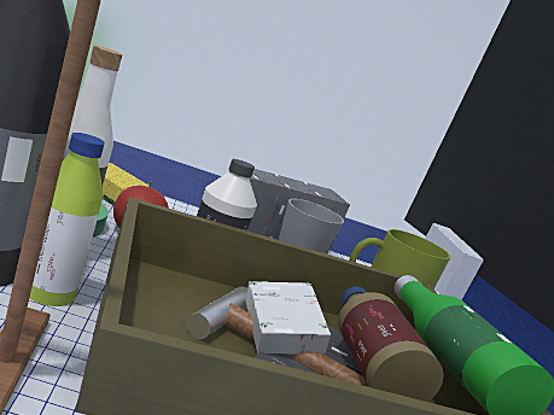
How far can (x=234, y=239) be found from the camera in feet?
2.242

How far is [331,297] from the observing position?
2.402 ft

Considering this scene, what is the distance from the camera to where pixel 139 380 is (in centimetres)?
39.5

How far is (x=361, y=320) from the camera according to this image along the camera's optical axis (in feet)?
1.870

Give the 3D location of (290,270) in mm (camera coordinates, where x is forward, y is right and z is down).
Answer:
(710, 16, 79)

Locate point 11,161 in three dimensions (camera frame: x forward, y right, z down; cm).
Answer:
(46.5, -22.8, -4.1)

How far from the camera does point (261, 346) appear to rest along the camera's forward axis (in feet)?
1.810

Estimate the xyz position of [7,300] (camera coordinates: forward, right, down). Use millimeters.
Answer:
(492, -248, 86)

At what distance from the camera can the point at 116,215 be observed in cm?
71.6

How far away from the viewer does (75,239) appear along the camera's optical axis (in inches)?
19.60

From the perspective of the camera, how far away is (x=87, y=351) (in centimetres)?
46.9

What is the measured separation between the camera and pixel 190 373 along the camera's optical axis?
1.314 ft
